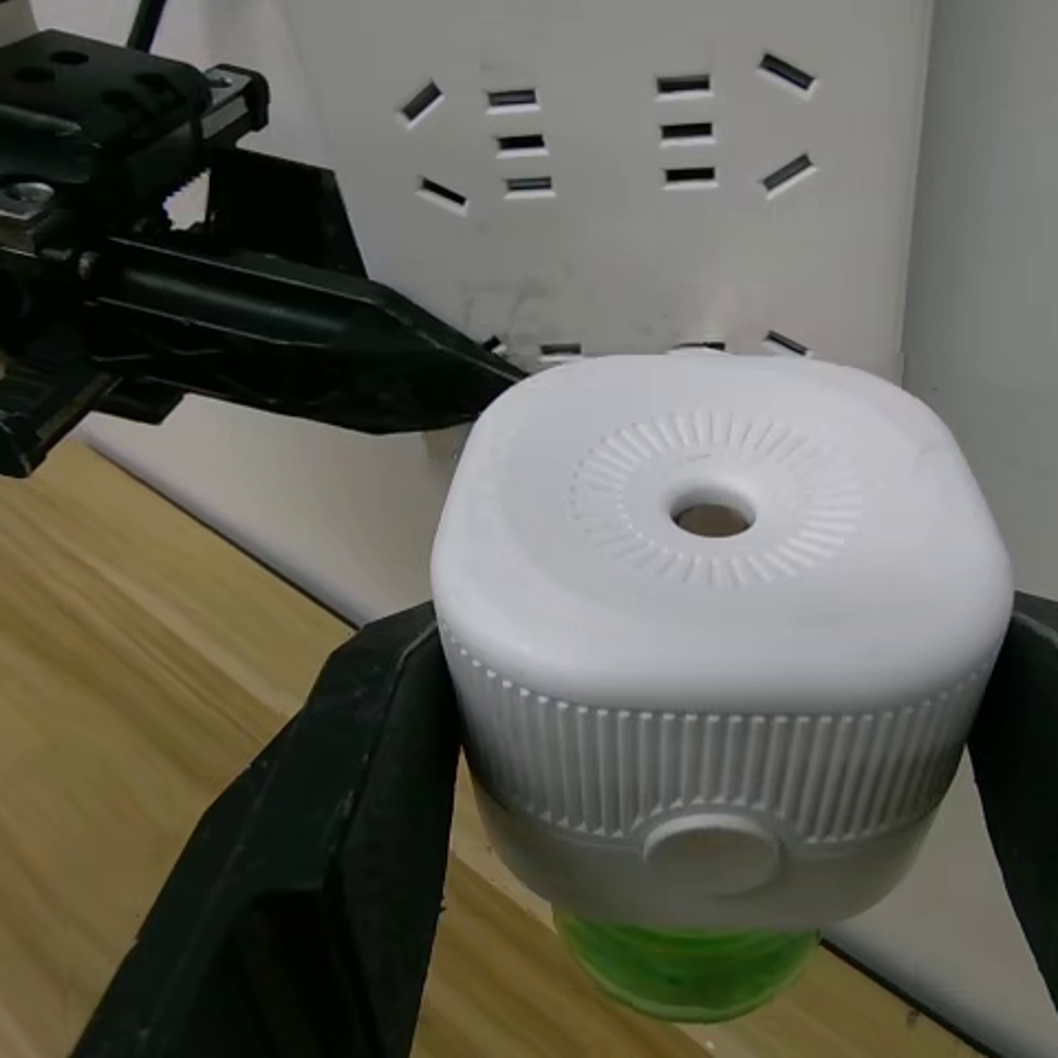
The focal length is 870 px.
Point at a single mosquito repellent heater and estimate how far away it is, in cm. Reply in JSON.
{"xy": [721, 598], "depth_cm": 7.5}
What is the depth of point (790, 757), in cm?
7.3
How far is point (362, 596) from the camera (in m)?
0.403
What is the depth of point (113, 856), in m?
0.349
